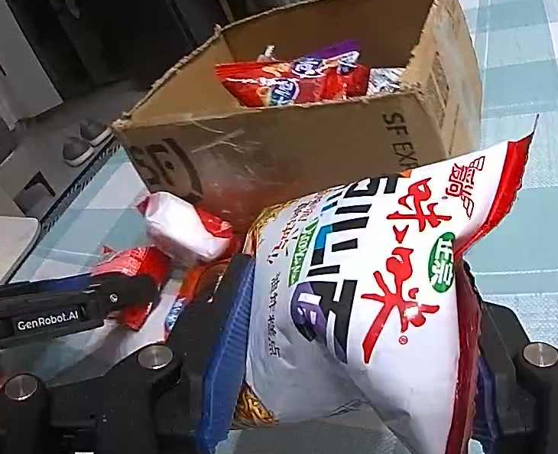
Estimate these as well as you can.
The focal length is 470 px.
If you measured straight from pixel (36, 170) to pixel (17, 362) with a ruler, what would you get?

69.0 inches

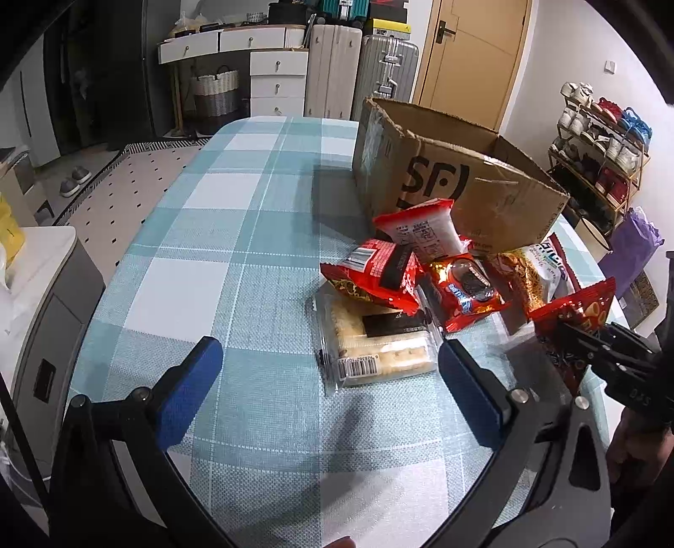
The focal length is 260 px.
If you measured straight from pixel (329, 93) to pixel (358, 211) with a ruler, what would you get?

57.8 inches

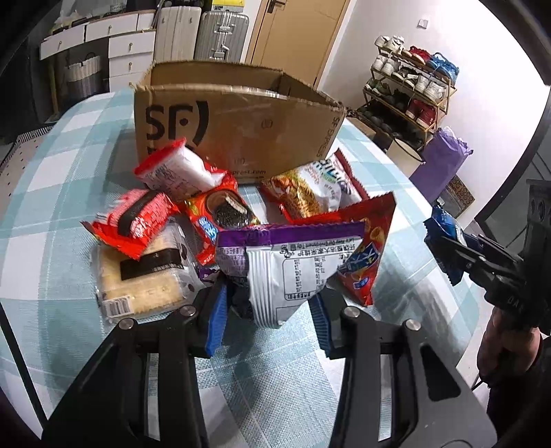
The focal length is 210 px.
If you measured straight from pixel (385, 318) to pixel (377, 75) with a ruler, what would you get?

77.6 inches

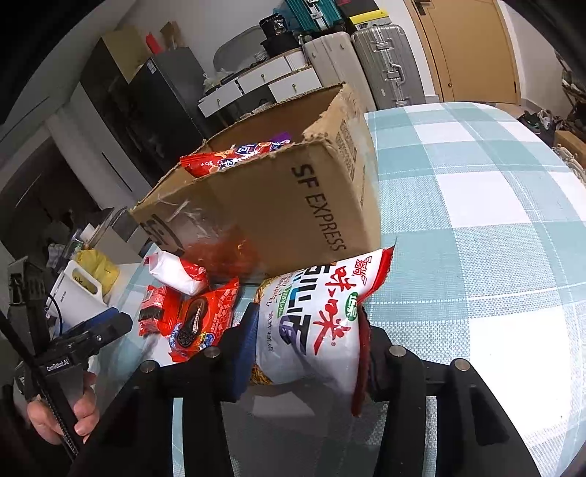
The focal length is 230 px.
If you measured straight from pixel (479, 160) to pixel (240, 123) with a ruler, what would you get?

10.8 inches

